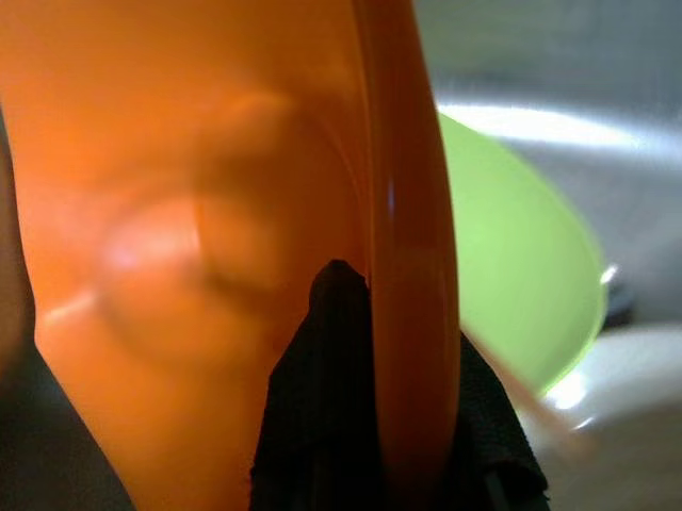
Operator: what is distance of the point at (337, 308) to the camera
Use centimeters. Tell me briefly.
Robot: The point at (337, 308) sits 7.4 cm from the camera.
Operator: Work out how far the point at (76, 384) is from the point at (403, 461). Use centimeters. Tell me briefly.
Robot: From the point at (76, 384) to the point at (403, 461) it is 14.6 cm.
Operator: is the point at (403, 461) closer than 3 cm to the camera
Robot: no
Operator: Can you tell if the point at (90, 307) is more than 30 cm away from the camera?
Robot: no
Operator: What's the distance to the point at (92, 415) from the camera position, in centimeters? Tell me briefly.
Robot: From where the picture was taken, the point at (92, 415) is about 15.0 cm away.
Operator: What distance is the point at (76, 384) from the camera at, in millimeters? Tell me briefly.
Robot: The distance from the camera to the point at (76, 384) is 155 mm.
